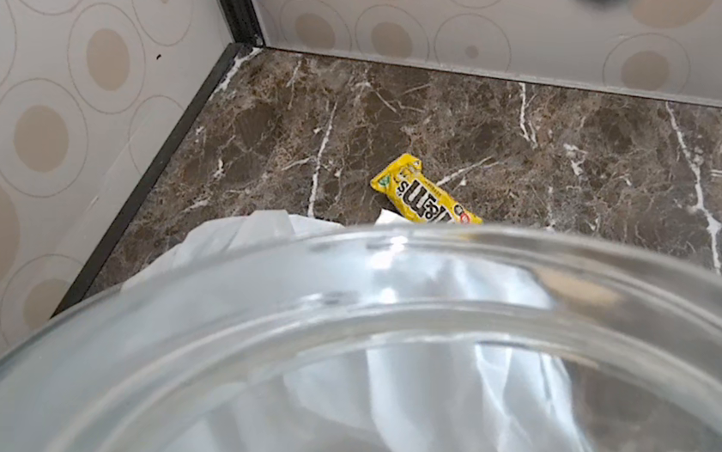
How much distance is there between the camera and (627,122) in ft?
2.06

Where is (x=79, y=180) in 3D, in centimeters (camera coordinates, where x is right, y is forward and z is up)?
(-28.5, 65.6, 4.1)

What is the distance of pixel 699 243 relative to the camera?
520 millimetres

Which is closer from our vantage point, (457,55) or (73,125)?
(73,125)

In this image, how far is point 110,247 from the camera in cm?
64.9

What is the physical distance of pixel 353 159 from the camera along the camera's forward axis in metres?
0.66

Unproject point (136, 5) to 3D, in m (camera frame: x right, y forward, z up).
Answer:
(-0.237, 0.691, 0.222)

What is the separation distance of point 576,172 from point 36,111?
53.4cm

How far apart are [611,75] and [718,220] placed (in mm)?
255

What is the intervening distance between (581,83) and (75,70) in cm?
58.3

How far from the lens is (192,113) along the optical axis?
0.78m

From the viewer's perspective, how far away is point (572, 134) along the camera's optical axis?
2.065 feet

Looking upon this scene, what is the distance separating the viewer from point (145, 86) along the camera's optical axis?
28.41 inches

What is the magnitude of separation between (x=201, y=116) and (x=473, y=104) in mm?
328

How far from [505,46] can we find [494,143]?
168 millimetres

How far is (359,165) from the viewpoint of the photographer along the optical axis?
655 mm

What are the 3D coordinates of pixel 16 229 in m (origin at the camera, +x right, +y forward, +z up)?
(-0.315, 0.596, -0.007)

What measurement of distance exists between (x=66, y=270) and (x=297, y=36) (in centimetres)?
41.8

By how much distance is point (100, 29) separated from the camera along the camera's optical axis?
2.140 ft
